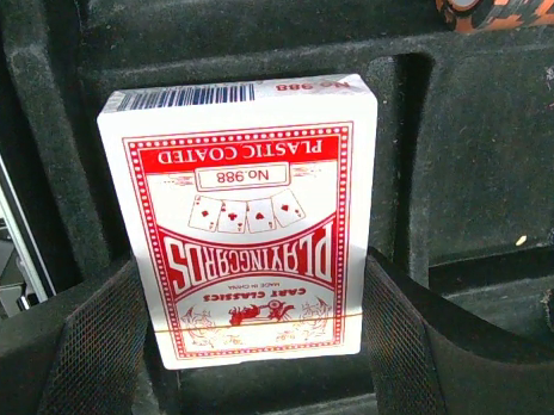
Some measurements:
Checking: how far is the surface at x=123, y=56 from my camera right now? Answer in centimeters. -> 12.4 cm.
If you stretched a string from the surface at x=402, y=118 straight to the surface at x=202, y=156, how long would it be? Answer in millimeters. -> 80 mm.
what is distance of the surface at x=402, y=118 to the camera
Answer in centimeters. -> 15.9 cm.
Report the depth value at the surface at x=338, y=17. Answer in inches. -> 5.3 in.
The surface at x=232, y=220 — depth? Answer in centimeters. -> 12.2 cm.
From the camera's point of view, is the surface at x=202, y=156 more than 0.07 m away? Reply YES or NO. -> YES.
